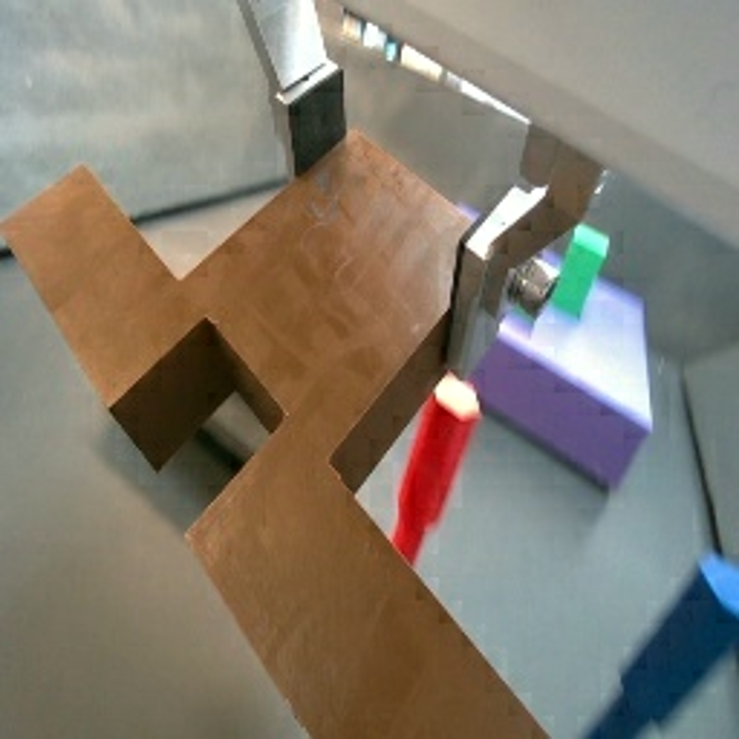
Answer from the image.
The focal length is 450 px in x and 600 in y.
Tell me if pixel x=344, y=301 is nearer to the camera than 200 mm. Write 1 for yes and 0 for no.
1
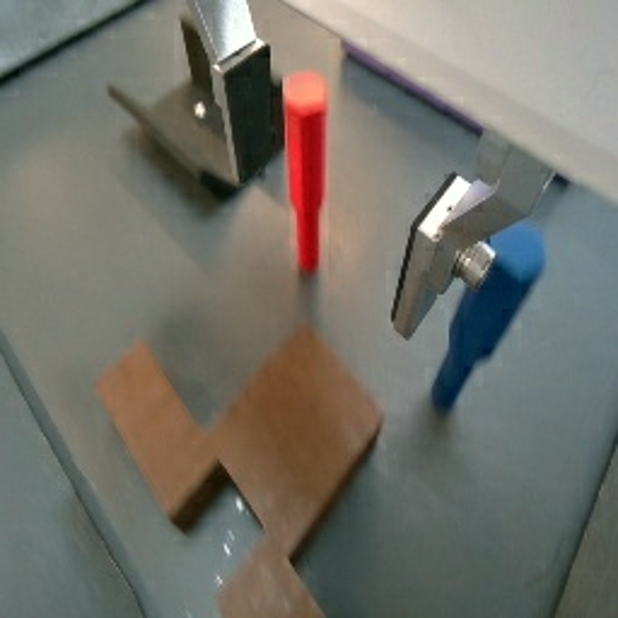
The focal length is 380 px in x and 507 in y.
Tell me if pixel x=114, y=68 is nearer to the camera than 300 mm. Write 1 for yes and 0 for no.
0
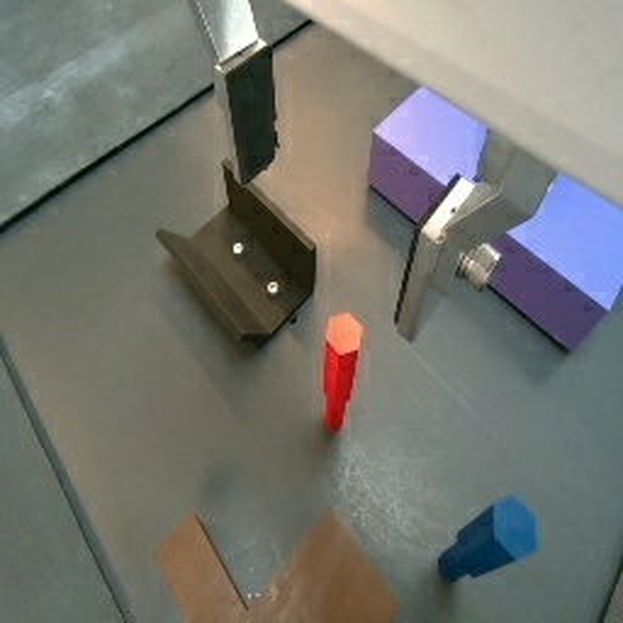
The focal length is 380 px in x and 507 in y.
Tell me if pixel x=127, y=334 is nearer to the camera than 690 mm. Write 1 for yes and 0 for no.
1
